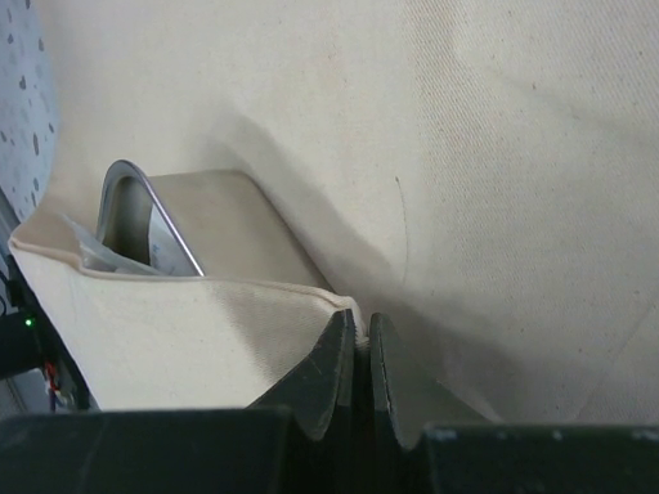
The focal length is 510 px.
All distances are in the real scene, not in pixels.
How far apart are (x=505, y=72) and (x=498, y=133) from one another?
14 millimetres

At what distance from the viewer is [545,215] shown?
113mm

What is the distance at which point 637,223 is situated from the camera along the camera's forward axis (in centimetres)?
9.8

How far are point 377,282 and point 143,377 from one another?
9.6 cm

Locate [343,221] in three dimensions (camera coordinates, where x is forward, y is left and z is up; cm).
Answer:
(16.3, -0.5, 0.8)

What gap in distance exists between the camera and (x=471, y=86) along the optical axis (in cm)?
12.0

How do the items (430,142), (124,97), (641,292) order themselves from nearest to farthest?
1. (641,292)
2. (430,142)
3. (124,97)

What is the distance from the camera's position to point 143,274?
0.611 feet

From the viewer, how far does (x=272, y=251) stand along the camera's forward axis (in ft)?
0.55

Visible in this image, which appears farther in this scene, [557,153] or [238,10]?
[238,10]

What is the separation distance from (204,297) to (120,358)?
0.230 feet

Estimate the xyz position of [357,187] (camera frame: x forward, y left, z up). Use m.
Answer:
(0.156, -0.009, 0.018)

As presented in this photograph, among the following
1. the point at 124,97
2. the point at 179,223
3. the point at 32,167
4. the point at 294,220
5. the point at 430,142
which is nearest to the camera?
the point at 430,142

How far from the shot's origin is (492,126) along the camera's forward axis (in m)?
0.12

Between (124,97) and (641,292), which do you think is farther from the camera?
(124,97)

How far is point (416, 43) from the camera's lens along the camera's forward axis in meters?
0.13

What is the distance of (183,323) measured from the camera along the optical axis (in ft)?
0.52

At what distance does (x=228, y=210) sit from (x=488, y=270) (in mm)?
89

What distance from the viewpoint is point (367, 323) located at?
0.526ft

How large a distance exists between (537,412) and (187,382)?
0.11 meters

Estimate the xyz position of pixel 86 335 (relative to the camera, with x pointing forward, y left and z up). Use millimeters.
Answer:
(208, 97, -35)

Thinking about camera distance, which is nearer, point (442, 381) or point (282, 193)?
point (442, 381)

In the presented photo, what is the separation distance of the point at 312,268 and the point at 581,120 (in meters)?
0.10
